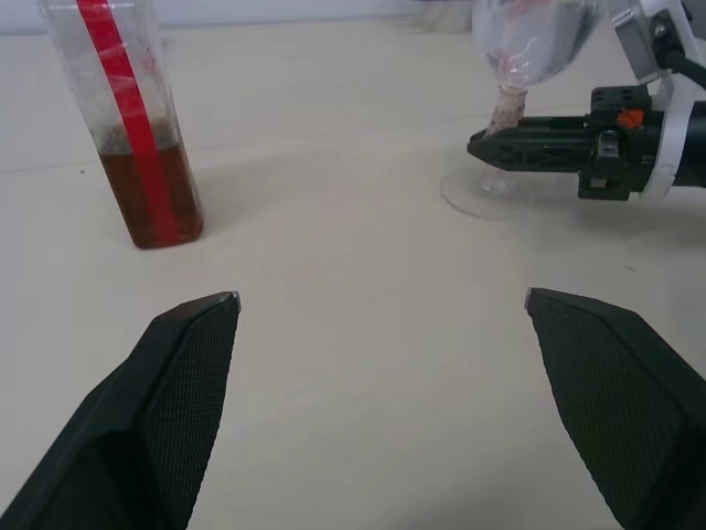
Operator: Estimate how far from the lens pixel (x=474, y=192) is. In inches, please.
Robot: 12.5
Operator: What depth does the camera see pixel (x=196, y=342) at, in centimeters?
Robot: 7.6
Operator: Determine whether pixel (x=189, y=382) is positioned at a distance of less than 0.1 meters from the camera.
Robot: yes
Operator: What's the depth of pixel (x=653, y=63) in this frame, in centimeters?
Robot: 21.4
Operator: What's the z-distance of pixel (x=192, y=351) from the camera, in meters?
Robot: 0.074
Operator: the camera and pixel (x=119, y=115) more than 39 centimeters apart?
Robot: no
